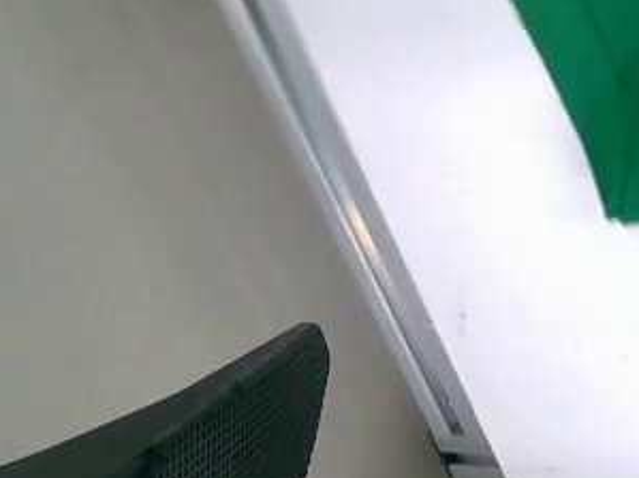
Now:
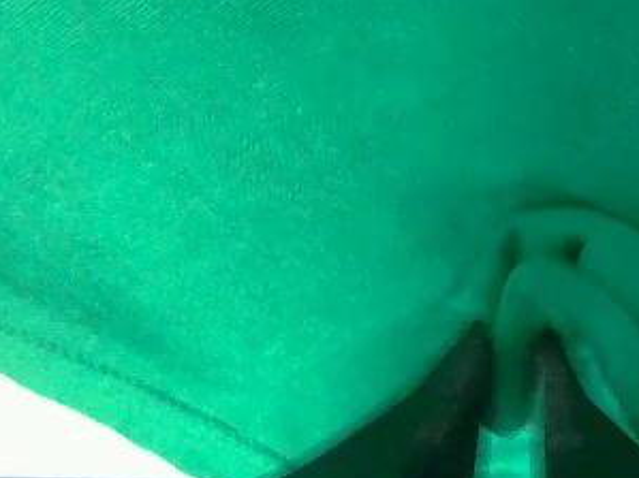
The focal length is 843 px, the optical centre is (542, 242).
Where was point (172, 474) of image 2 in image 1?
[500, 32]
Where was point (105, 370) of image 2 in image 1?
out of view
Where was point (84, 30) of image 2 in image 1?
out of view
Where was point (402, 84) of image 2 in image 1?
out of view
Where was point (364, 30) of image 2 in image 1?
out of view
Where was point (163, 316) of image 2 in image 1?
out of view
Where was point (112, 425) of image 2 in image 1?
out of view
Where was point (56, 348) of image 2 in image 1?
out of view
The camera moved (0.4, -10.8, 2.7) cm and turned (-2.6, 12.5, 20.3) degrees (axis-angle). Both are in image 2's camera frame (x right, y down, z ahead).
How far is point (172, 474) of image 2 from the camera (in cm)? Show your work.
In image 1: (500, 32)
Lens distortion: small
With the camera's turn undone = (500, 32) rotated by (2.6, -12.5, -20.3) degrees = (230, 44)
Parallax in y = 44 − 474 = -430 px
Pixels from centre = 44 − 242 = -198 px
Depth = (focal length × move down − pixels from centre × move ahead) ÷ parallax = (843 × (-10.8) − (-198) × 2.7) ÷ (-430) = (-9104.4 − (-534.6)) ÷ (-430) = -8569.8 ÷ (-430) = 19.9 cm
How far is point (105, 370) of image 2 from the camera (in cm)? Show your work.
In image 1: out of view, so can't triangulate
Depth ≈ 16.7 cm
